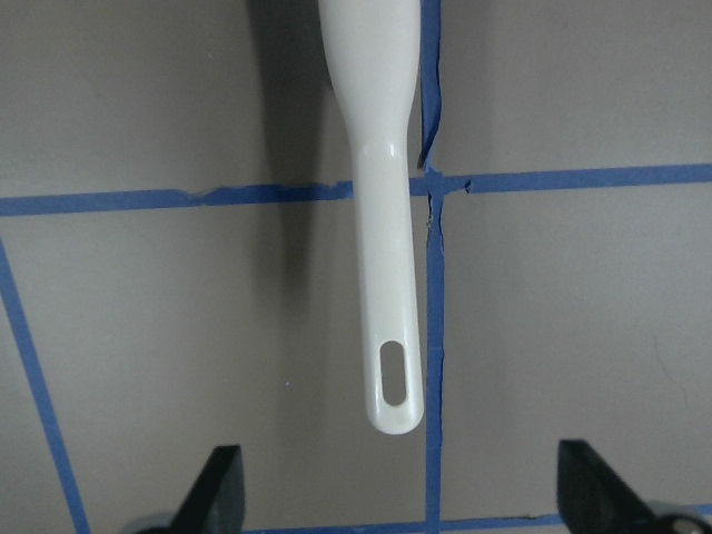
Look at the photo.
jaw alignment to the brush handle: Left 7 millimetres, up 139 millimetres.
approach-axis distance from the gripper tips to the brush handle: 43 millimetres.
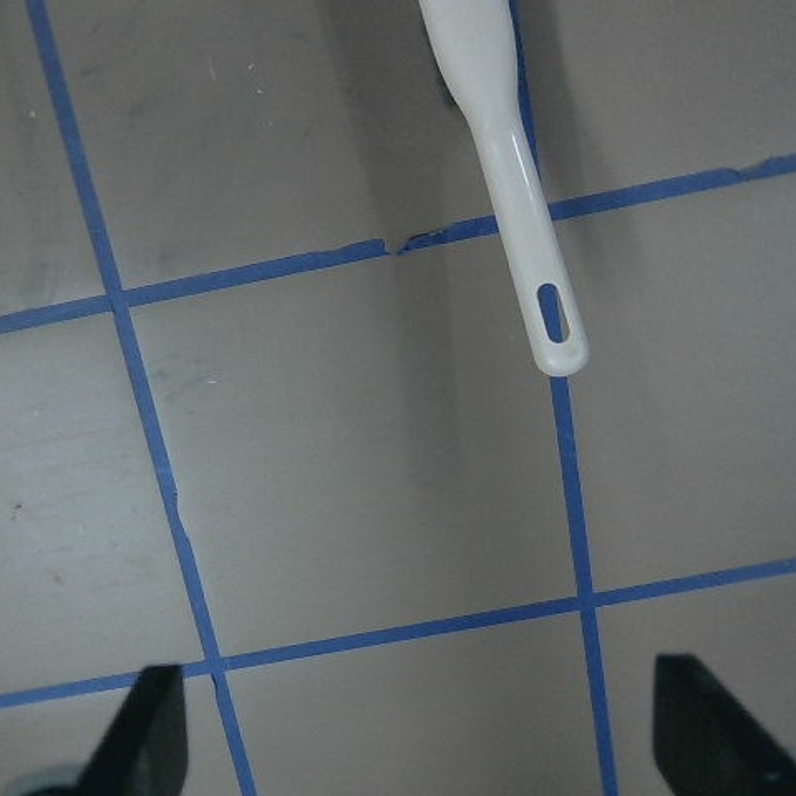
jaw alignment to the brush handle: Right 39 millimetres, up 200 millimetres.
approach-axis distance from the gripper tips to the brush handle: 208 millimetres.
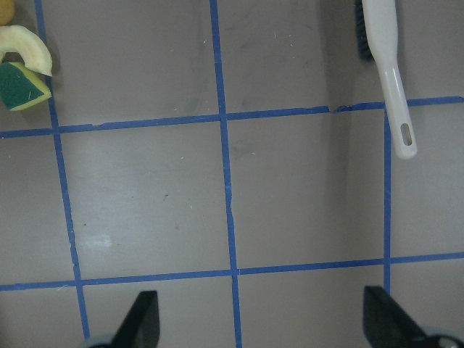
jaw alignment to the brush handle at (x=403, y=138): Right 192 millimetres, up 77 millimetres.
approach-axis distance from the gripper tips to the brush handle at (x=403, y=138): 260 millimetres.
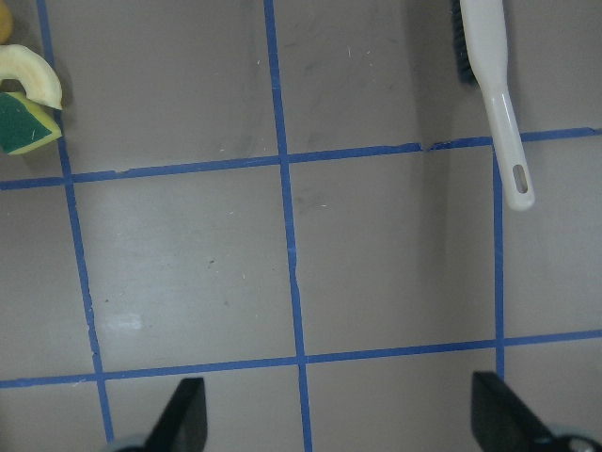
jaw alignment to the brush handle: Right 187 millimetres, up 81 millimetres.
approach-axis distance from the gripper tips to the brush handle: 265 millimetres.
